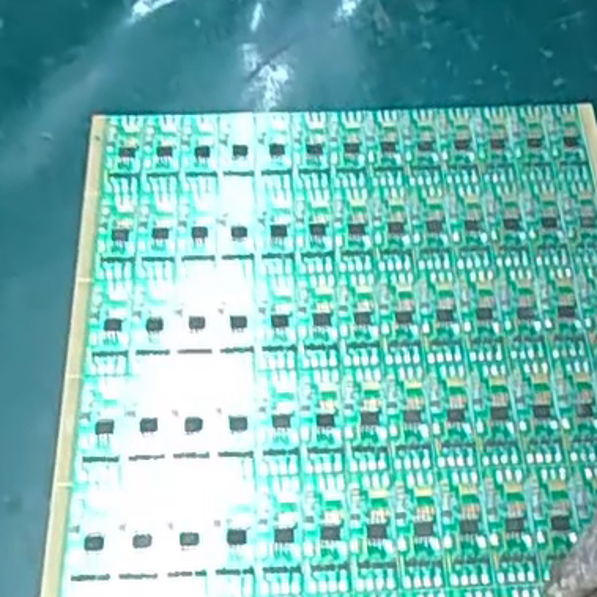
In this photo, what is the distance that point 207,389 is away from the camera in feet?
0.88

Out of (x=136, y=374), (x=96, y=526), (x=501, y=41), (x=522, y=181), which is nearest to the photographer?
(x=96, y=526)

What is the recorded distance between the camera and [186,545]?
0.24m

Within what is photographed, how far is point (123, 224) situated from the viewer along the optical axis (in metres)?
0.30

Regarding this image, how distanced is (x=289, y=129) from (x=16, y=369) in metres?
0.12

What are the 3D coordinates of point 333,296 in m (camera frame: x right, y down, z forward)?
(0.010, 0.000, 0.286)

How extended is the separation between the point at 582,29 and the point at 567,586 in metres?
0.22

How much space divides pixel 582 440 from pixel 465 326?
47mm

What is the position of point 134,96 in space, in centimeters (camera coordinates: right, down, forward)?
(-5.5, -6.8, 33.5)

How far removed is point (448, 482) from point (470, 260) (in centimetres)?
7.4

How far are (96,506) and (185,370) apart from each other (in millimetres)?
45

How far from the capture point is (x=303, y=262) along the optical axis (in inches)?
11.59

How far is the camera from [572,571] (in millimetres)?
205

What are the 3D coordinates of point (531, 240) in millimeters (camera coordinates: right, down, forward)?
(72, -18, 295)

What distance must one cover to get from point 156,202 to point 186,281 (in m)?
0.03

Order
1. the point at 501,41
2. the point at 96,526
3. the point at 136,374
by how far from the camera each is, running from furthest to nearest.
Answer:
the point at 501,41
the point at 136,374
the point at 96,526

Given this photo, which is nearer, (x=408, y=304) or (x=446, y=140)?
(x=408, y=304)

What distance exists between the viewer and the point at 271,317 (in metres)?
0.28

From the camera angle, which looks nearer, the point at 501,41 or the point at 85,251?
the point at 85,251

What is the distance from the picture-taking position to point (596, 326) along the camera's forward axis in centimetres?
27.7

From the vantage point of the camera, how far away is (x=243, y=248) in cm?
29.8

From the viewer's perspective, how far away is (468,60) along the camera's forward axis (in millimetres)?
341

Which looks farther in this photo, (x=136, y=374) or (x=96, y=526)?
(x=136, y=374)
